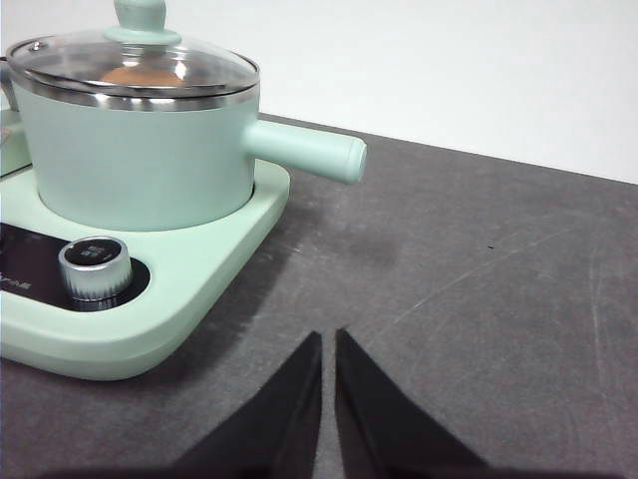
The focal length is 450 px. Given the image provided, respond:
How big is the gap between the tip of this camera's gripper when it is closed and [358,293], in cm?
23.3

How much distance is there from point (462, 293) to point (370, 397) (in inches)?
12.02

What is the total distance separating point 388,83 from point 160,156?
489 millimetres

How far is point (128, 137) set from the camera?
0.848 feet

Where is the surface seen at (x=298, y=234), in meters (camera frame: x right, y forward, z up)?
(-0.027, 0.422, 0.004)

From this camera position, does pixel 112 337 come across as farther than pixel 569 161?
No

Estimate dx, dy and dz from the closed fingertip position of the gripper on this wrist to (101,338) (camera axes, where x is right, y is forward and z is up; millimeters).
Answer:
(-107, 89, -18)

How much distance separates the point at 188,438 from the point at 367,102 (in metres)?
0.580

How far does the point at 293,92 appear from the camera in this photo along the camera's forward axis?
0.720 meters

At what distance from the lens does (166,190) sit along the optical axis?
28.2 cm

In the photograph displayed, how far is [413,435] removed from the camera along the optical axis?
0.239 feet

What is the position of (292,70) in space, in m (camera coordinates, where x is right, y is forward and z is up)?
(-0.054, 0.705, 0.262)

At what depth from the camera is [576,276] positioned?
0.417 metres

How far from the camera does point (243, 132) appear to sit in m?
0.303

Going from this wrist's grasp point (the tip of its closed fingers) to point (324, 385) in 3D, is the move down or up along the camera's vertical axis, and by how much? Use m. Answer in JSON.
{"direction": "down", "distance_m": 0.061}

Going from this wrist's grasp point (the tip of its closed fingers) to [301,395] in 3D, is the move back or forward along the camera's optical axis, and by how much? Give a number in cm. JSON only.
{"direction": "back", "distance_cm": 3.7}

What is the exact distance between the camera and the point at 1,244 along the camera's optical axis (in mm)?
257

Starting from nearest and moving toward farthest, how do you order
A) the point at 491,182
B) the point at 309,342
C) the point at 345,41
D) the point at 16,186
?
the point at 309,342 → the point at 16,186 → the point at 491,182 → the point at 345,41

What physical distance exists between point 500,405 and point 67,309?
9.83 inches

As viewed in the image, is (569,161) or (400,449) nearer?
(400,449)

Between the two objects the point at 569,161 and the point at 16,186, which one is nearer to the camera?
the point at 16,186

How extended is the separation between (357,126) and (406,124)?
0.077 meters

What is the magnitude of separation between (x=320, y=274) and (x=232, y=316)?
86 mm

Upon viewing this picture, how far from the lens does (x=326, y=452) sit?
236 millimetres

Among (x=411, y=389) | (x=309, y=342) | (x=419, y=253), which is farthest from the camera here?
(x=419, y=253)

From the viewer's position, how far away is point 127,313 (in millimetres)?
227

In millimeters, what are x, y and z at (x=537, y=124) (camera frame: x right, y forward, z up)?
(306, 656, 165)
